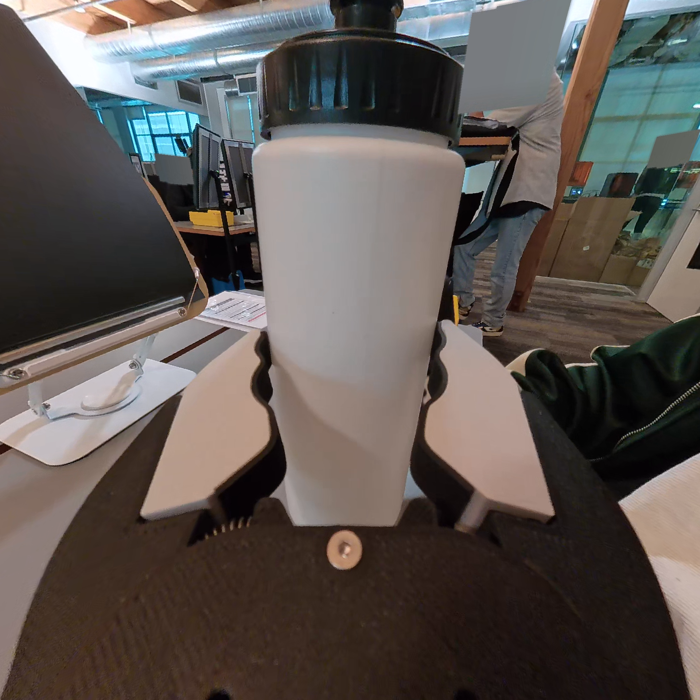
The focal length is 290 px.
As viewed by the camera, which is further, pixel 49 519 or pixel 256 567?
pixel 49 519

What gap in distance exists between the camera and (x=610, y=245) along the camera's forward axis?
11.670 feet

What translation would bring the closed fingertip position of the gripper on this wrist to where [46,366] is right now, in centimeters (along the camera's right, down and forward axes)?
(-32.4, 2.8, 17.1)

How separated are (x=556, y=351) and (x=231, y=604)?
262.5 centimetres

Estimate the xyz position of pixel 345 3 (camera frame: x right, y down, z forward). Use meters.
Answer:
(-0.001, -0.091, 0.077)

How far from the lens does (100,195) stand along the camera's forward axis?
1.288 feet

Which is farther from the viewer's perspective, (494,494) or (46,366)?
(46,366)

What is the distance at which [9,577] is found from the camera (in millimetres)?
265

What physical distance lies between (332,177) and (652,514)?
363 mm

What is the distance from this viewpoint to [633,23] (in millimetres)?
3417

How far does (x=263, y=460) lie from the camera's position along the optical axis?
70mm

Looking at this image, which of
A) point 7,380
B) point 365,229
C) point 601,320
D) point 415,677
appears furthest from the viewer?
point 601,320

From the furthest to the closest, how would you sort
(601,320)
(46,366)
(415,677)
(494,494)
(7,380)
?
(601,320), (46,366), (7,380), (494,494), (415,677)

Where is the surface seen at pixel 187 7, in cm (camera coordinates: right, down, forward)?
(-231.6, -487.4, 417.9)

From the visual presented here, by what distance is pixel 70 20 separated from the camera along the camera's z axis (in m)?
4.452

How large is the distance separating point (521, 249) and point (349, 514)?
89.86 inches

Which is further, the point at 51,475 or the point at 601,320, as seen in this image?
the point at 601,320

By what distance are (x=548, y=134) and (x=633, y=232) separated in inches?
123.26

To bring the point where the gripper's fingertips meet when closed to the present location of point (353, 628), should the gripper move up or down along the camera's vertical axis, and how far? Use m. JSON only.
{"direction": "down", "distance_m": 0.049}

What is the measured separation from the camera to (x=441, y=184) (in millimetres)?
84

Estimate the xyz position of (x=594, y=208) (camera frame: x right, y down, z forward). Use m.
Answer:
(2.889, -1.672, 3.466)

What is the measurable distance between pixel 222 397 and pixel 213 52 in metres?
7.233

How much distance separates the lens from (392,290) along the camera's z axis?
0.304 feet

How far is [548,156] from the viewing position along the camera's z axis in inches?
64.44

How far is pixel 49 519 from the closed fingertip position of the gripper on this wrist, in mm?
404

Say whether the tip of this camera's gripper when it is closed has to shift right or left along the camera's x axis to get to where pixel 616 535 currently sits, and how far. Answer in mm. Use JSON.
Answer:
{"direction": "right", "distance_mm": 52}

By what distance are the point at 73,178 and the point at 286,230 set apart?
47.5 cm
